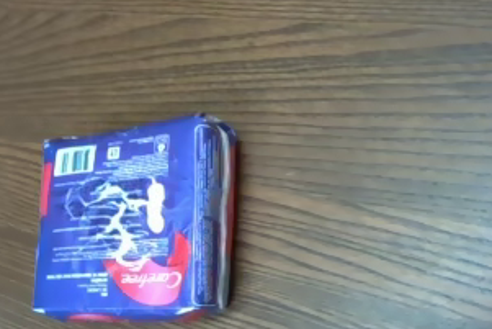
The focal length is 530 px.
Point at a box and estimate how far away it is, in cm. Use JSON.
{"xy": [134, 218], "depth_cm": 31.9}
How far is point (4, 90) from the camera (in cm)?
47.2
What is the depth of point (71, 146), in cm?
35.2
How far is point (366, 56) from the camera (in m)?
0.353
